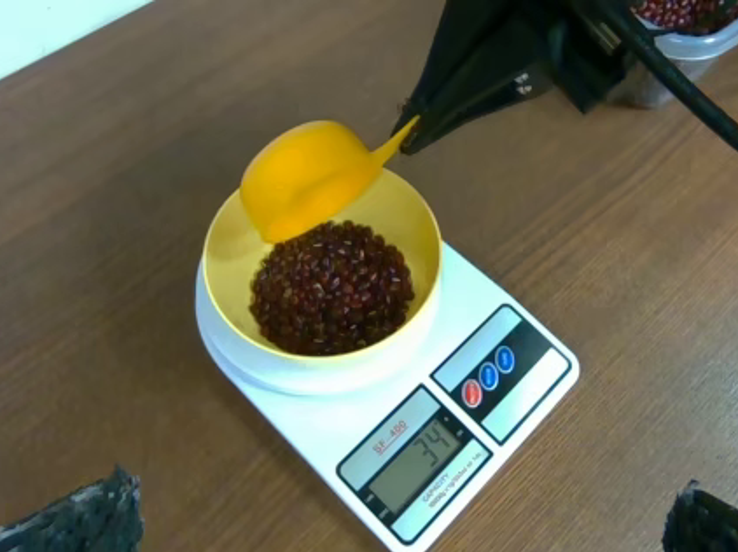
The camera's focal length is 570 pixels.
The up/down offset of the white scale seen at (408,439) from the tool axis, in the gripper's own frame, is 0.12 meters down.
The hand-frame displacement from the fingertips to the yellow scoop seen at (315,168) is 0.04 meters left, 0.02 meters up and 0.18 meters forward.
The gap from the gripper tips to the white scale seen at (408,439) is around 0.22 meters.
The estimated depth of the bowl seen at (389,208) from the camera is 0.32 meters.
